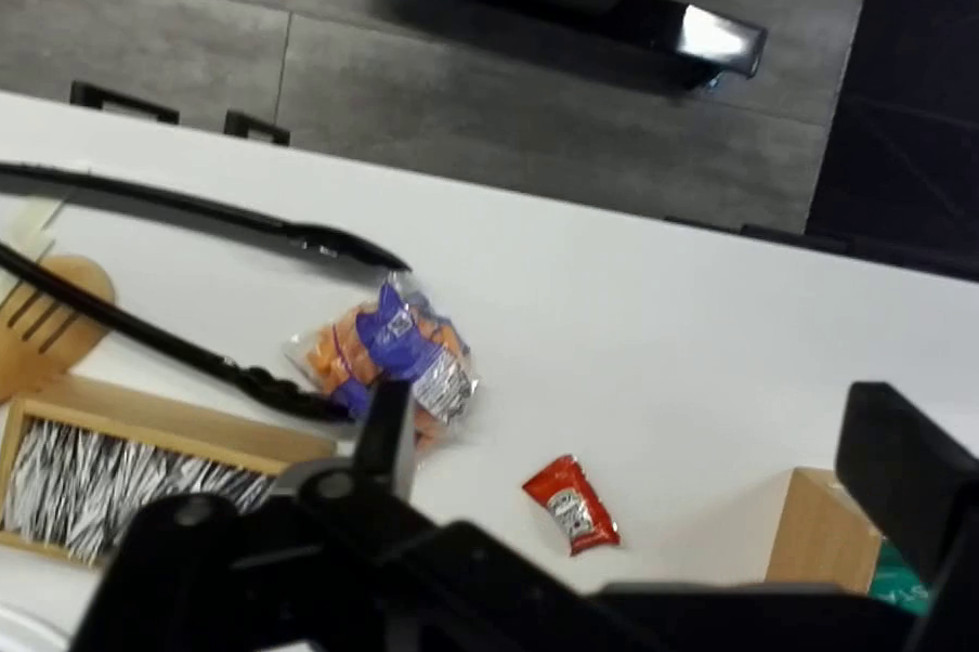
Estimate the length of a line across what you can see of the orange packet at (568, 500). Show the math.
Physical size: about 6.3 cm
Edges: (544, 468), (602, 545)
Apparent size = sqrt((602 - 544)^2 + (545 - 468)^2) = 96 px
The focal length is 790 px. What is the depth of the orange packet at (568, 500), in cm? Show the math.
Depth = focal length * physical size / apparent size = 790 * 6.3 / 96 = 51.8 cm
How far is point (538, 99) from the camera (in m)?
1.381
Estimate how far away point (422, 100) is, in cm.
137.3
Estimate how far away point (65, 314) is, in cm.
48.7
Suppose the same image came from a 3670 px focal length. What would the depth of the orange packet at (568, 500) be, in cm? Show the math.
Depth = focal length * physical size / apparent size = 3670 * 6.3 / 96 = 240.8 cm
